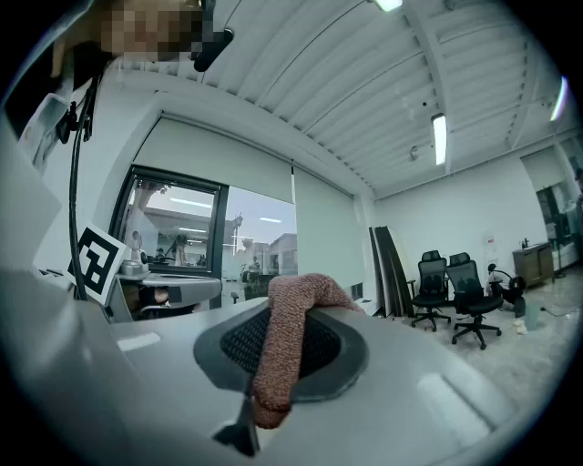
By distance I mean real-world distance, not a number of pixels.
[request] Measure the straight-line distance from the spot at pixel (347, 187) to the spot at pixel (184, 306).
[reply] It comes to 10.4 ft.
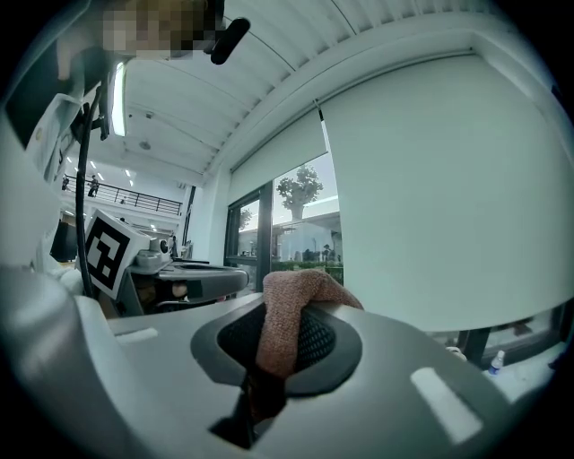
[request] Measure the straight-line distance from the spot at pixel (302, 195) to the spot at pixel (327, 169).
[reply] It comes to 1.0 ft.
